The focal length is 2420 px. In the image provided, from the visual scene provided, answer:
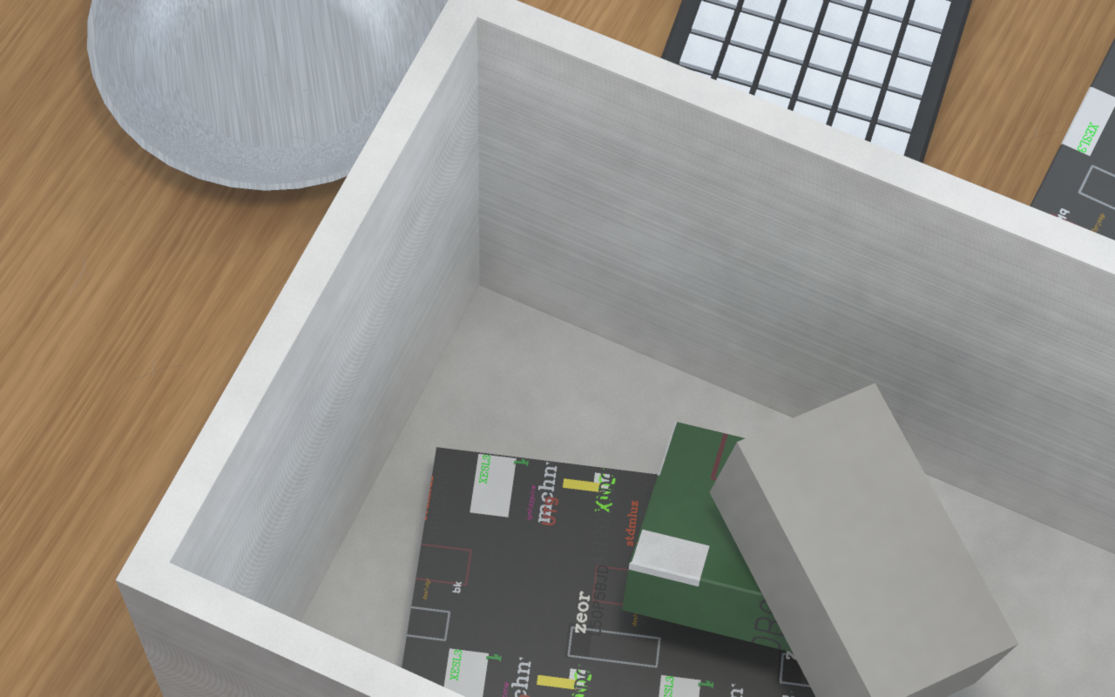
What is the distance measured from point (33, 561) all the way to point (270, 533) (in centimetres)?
16.7

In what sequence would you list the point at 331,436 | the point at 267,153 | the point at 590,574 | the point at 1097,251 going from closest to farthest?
the point at 1097,251, the point at 331,436, the point at 590,574, the point at 267,153

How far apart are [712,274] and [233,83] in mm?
274

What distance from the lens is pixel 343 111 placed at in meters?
1.117

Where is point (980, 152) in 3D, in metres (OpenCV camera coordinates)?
(0.196, -0.091, 1.121)

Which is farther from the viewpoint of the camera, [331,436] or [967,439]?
[967,439]

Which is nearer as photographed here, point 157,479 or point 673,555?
point 673,555

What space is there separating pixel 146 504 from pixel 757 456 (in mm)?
292

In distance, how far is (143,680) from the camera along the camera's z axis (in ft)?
3.287

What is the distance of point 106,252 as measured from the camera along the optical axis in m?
1.087

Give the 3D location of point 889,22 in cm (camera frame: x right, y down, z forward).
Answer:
(15.5, -15.2, 113.0)

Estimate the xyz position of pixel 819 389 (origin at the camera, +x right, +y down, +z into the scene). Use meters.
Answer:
(0.111, 0.017, 1.022)

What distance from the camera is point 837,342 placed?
979 millimetres

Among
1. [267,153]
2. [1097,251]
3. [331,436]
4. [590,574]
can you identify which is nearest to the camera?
[1097,251]

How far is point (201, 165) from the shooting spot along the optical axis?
108.3 cm

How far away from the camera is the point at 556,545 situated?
39.32 inches

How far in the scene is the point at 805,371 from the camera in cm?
101.4

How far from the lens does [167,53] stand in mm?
1124

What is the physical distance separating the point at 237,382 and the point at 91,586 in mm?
235

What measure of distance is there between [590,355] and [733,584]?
0.557ft

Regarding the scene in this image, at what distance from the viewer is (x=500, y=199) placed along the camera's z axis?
1001 mm

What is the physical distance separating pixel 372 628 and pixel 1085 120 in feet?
1.259
